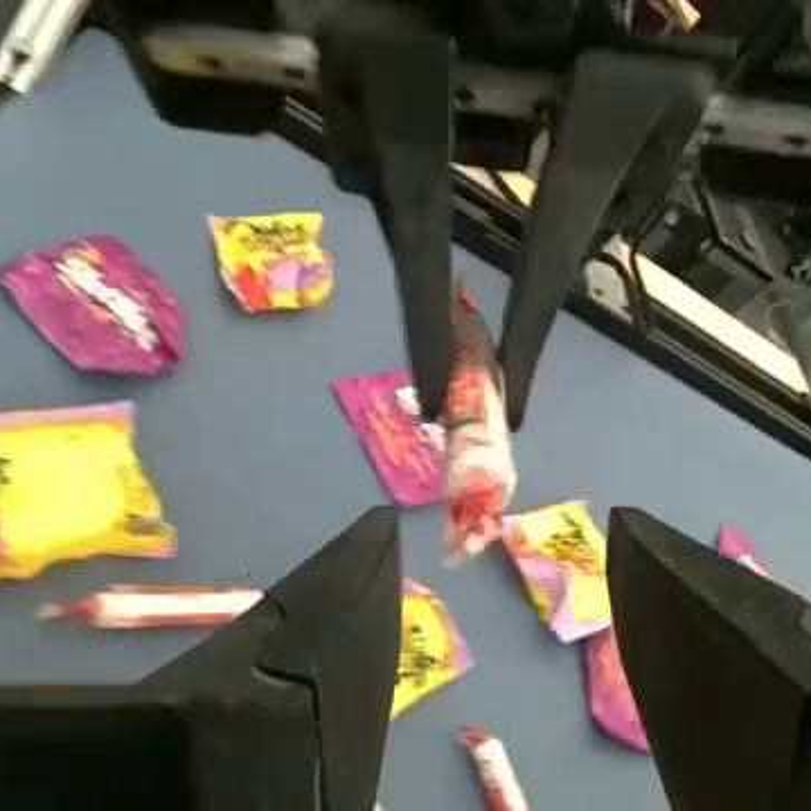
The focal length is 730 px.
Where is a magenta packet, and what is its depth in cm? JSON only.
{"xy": [102, 307], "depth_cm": 33.2}
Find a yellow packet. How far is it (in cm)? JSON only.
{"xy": [37, 480], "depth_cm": 25.6}
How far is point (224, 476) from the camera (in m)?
0.32
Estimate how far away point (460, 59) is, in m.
0.17
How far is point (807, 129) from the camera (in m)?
0.17
